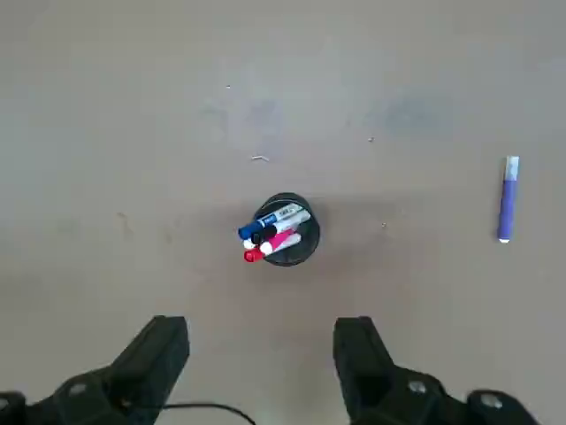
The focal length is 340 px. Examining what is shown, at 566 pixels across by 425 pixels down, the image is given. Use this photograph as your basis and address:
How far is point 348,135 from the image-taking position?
1.676 ft

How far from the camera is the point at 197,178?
527mm

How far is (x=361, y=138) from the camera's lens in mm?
511

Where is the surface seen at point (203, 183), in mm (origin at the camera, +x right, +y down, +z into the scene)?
(-126, -50, 529)

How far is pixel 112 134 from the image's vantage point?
0.517 metres

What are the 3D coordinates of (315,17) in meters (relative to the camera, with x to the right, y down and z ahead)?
(0.042, -0.282, 0.482)

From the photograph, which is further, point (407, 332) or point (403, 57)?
point (407, 332)

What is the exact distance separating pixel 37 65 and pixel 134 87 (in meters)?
0.146

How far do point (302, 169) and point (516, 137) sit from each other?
0.324 meters

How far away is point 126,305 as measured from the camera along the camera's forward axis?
1.869 ft

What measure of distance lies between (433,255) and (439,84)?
0.259 metres

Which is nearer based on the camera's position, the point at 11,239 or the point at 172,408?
the point at 11,239

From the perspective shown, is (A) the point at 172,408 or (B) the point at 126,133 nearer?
(B) the point at 126,133

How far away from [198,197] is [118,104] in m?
0.181

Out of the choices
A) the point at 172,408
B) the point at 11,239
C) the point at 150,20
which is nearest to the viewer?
the point at 150,20

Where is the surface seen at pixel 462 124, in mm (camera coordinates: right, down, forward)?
(262, -136, 504)

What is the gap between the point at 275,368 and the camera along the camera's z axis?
58.7cm

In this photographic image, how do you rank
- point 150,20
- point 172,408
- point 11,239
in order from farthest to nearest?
point 172,408, point 11,239, point 150,20

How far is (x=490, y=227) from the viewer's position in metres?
0.532

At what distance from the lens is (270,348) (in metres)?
0.580

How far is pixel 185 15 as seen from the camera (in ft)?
1.589

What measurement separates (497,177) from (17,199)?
75.0 cm

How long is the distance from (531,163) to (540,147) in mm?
26
